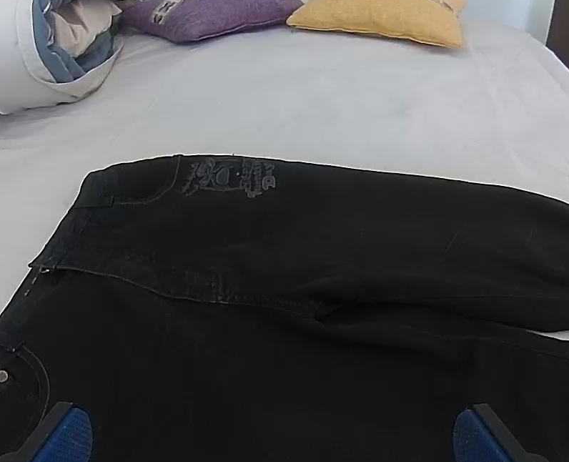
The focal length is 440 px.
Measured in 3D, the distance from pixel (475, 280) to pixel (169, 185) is 11.3 inches.
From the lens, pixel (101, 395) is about 9.9 inches away.
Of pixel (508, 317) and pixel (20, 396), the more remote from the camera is pixel (508, 317).
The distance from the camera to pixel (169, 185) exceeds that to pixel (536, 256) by 3.2 inches.
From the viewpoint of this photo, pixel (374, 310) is 11.9 inches away.
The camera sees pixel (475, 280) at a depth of 12.5 inches.
